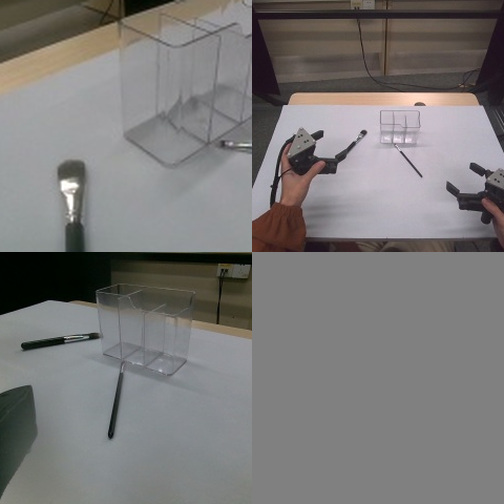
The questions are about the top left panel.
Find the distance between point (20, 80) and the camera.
The distance from the camera to point (20, 80) is 469 millimeters.
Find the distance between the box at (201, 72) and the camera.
The distance from the camera to the box at (201, 72) is 280 millimeters.
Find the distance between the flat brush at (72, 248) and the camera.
The distance from the camera to the flat brush at (72, 248) is 248 millimeters.
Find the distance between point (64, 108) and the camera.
The distance from the camera to point (64, 108) is 382 millimeters.
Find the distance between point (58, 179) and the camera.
The distance from the camera to point (58, 179) is 301 millimeters.
